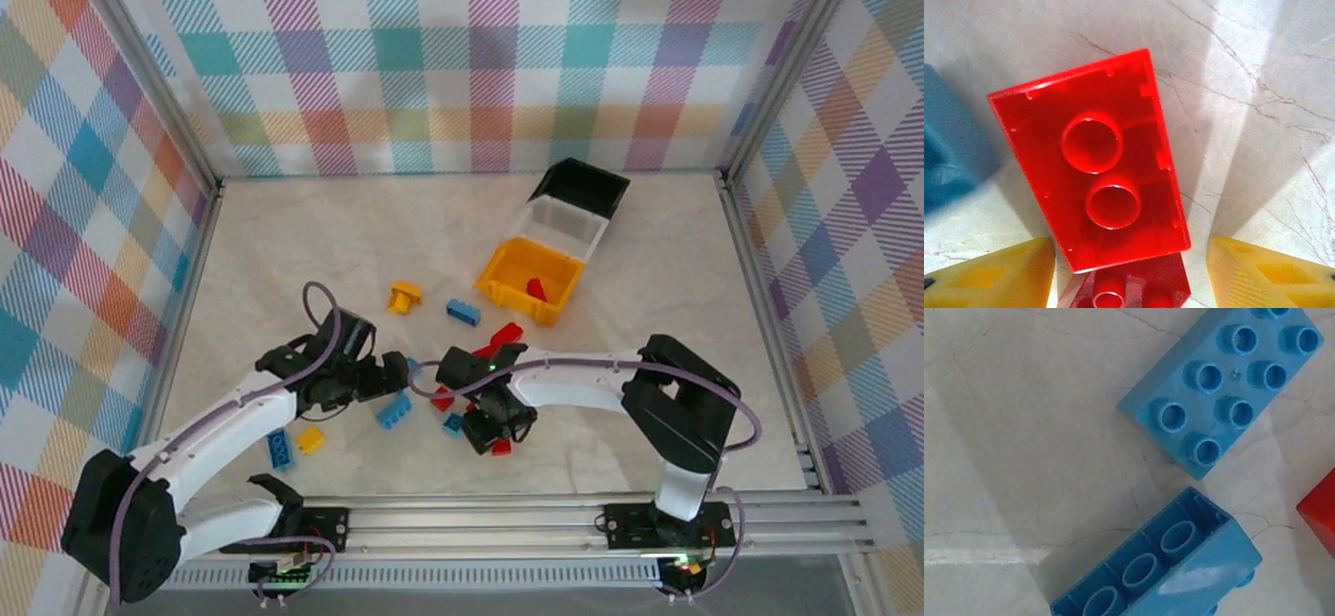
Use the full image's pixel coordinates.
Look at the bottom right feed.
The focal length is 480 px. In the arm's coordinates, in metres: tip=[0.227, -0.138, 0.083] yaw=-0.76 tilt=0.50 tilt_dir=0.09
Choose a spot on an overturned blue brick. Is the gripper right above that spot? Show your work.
Overturned blue brick: at (1156, 599)
Where the gripper would land: (1072, 485)
Gap right in the picture ≈ 0.018 m
Gap up in the picture ≈ -0.027 m
Picture right, in the arm's axes = (cos(yaw), sin(yaw)) = (cos(-0.76), sin(-0.76)) = (0.725, -0.689)
Picture up, in the arm's axes = (-sin(yaw), cos(yaw)) = (0.689, 0.725)
Move = gap right * picture right + gap up * picture up = 0.018 * (0.725, -0.689) + (-0.027) * (0.689, 0.725) = (-0.006, -0.032) m
Goal = tip + move = (0.227, -0.138) + (-0.006, -0.032) = (0.221, -0.170) m
Distance to move = sqrt((-0.006)^2 + (-0.032)^2) = 0.033 m
Lined up (within 0.02 m)? 0.033 >= 0.02, so no
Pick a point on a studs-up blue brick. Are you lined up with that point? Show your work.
Studs-up blue brick: at (1225, 372)
Where the gripper would land: (1072, 485)
Gap right in the picture ≈ 0.045 m
Gap up in the picture ≈ 0.037 m
Picture right, in the arm's axes = (cos(yaw), sin(yaw)) = (cos(-0.76), sin(-0.76)) = (0.725, -0.689)
Picture up, in the arm's axes = (-sin(yaw), cos(yaw)) = (0.689, 0.725)
Move = gap right * picture right + gap up * picture up = 0.045 * (0.725, -0.689) + 0.037 * (0.689, 0.725) = (0.058, -0.004) m
Goal = tip + move = (0.227, -0.138) + (0.058, -0.004) = (0.285, -0.142) m
Distance to move = sqrt(0.058^2 + (-0.004)^2) = 0.058 m
Lined up (within 0.02 m)? 0.058 >= 0.02, so no
